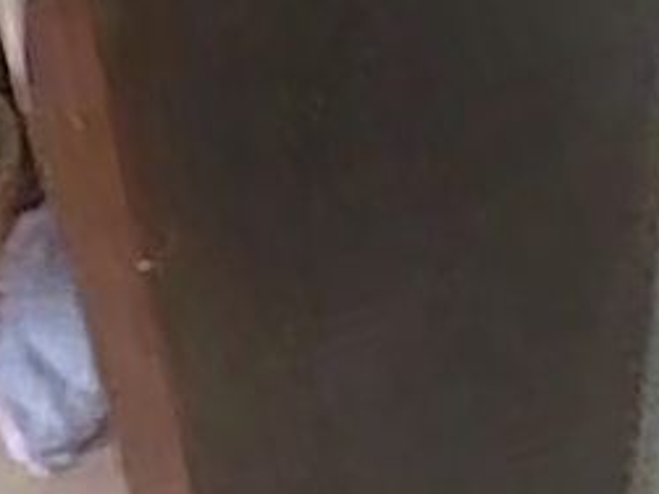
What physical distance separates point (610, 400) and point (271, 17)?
1.430 feet

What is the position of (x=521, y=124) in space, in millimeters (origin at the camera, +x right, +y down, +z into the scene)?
(65, -42, 650)

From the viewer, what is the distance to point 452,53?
1.899 feet

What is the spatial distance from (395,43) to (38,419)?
0.833ft

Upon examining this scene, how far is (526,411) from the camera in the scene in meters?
0.859

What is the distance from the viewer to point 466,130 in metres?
0.625

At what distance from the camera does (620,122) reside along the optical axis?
2.316 ft

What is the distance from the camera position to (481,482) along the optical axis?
0.885 meters

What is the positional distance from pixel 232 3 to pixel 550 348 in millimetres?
390

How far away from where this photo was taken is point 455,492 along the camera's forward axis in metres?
0.873

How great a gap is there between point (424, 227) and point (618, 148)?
0.339 feet

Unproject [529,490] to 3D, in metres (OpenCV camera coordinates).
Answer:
(0.093, 0.113, 0.905)

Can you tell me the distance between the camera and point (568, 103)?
0.666 metres

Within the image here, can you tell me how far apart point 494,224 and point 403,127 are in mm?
138

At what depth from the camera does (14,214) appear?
0.804 meters

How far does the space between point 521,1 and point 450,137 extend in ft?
0.208

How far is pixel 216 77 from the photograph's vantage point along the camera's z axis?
0.502 metres

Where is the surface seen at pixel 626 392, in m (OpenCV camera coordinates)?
(0.134, 0.066, 0.880)
